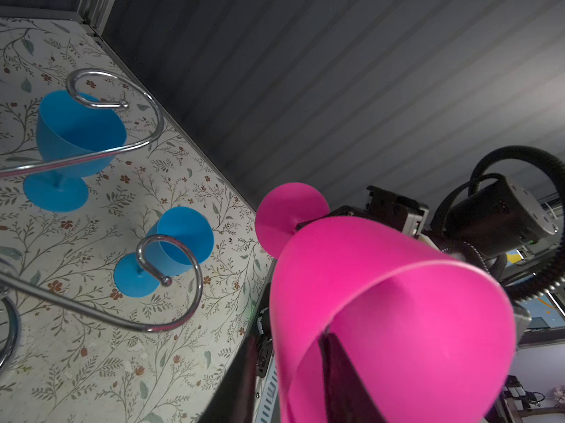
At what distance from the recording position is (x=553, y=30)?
0.41 metres

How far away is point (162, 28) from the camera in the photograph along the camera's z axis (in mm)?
583

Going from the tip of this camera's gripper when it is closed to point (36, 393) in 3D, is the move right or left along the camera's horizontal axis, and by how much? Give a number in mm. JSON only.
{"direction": "left", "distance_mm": 294}

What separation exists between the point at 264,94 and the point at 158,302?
491 mm

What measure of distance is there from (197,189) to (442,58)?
59.9cm

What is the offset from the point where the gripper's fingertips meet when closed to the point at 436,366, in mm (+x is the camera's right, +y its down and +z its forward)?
(75, 22, 22)

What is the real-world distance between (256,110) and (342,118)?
22.1 cm

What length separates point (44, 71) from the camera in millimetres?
451

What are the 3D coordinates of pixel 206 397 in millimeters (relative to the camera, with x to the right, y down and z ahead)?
(-132, 303, 418)

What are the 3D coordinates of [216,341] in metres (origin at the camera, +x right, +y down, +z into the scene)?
(-0.129, 0.241, 0.473)

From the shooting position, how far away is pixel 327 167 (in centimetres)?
65.4

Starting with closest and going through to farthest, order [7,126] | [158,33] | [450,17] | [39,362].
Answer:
1. [39,362]
2. [7,126]
3. [450,17]
4. [158,33]

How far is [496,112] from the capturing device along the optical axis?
0.49 meters

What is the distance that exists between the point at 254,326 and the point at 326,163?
42.8 cm

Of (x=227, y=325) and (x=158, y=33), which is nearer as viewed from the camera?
(x=227, y=325)

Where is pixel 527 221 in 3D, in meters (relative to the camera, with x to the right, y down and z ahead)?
(0.196, 0.008, 0.183)

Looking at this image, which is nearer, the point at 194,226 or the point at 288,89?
the point at 194,226

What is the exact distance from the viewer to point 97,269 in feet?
1.26

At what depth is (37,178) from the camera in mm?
374

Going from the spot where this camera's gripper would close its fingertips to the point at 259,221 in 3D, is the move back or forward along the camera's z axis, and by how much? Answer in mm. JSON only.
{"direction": "forward", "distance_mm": 132}

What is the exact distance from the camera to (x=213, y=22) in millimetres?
547

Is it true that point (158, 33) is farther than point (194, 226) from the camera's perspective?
Yes

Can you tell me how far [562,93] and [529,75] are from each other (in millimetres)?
75

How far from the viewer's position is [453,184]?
1.937 ft

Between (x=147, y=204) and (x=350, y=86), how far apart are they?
50.0 centimetres

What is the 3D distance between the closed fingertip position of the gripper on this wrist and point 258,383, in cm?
50.0

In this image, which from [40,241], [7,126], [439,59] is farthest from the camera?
[439,59]
